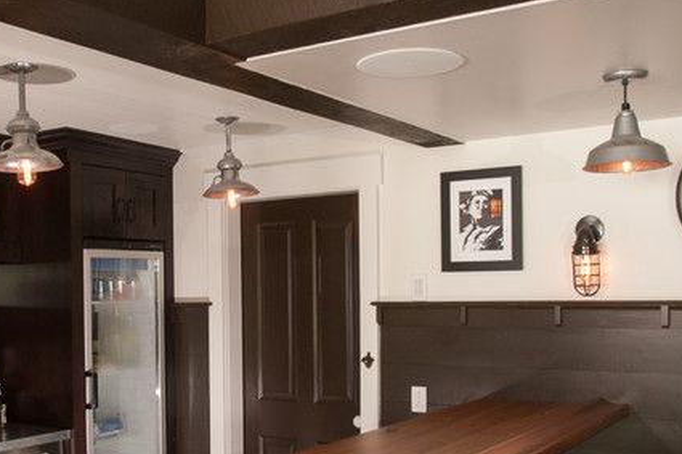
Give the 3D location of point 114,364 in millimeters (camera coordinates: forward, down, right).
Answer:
(4667, 748, -1229)

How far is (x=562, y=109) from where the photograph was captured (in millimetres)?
3521

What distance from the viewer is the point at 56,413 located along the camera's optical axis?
422 centimetres

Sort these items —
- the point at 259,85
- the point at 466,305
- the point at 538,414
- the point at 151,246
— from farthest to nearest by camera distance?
the point at 151,246, the point at 466,305, the point at 538,414, the point at 259,85

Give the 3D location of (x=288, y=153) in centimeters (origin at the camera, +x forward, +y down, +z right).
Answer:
(463, -38, -28)

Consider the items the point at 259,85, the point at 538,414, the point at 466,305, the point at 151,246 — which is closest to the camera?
the point at 259,85

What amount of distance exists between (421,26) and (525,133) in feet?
5.88

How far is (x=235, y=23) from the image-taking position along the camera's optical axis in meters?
2.30

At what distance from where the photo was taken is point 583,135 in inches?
154

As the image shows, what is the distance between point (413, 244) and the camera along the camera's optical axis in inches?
168

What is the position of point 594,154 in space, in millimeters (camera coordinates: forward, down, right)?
(2946, -225, 803)

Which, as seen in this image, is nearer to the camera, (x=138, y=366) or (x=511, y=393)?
(x=511, y=393)

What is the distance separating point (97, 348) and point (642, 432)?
263cm

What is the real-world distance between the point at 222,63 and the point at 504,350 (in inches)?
81.2

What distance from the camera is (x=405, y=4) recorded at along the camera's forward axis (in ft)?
6.84

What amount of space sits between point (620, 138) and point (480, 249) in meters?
1.24

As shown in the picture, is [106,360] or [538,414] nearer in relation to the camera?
[538,414]

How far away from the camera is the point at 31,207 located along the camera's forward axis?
4.35 meters

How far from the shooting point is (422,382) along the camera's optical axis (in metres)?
4.12

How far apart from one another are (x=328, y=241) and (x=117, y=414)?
1.48 m

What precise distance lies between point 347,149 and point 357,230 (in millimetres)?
398

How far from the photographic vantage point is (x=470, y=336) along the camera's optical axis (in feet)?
13.2

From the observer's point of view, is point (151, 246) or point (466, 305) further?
point (151, 246)
